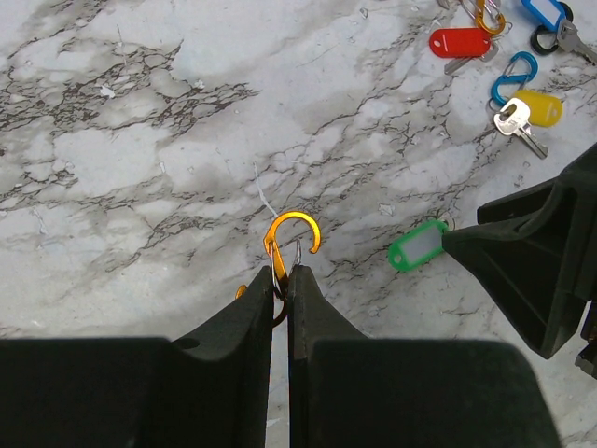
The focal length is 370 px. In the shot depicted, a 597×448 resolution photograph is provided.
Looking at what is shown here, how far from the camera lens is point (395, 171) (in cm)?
25.3

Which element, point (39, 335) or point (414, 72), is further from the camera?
point (414, 72)

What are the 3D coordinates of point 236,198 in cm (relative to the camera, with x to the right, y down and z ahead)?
(-4.1, -1.9, 23.0)

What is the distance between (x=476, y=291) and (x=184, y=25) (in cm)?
26.6

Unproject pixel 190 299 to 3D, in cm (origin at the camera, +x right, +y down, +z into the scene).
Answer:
(-6.6, 4.2, 21.8)

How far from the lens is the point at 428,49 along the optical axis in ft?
0.89

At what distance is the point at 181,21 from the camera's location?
0.24 meters

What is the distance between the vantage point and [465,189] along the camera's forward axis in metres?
0.26

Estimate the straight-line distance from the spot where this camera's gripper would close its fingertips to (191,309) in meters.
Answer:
0.09

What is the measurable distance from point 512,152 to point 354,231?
0.462ft

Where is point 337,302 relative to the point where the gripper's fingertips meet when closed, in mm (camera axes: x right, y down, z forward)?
(30, 29, 85)

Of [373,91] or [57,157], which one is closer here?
[57,157]

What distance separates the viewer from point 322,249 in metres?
0.24

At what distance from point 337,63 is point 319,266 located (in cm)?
14.1

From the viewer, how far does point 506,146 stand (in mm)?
273

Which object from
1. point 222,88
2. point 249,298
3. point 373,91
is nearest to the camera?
point 249,298

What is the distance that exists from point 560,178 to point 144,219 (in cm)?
20.4

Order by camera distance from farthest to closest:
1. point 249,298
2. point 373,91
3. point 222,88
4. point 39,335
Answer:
point 373,91
point 222,88
point 39,335
point 249,298

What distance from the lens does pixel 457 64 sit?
0.27m

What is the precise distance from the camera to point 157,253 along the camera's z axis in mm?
217

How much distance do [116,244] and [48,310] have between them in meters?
0.05

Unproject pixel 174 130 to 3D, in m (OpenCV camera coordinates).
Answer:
(-0.079, -0.062, 0.227)

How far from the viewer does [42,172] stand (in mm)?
210

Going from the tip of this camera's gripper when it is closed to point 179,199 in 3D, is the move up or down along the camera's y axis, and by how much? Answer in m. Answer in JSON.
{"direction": "up", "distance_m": 0.037}

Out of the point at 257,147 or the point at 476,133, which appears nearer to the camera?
the point at 257,147

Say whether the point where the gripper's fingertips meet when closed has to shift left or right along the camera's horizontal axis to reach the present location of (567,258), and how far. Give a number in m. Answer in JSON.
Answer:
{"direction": "right", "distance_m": 0.097}

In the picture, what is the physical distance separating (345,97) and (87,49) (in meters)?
0.17
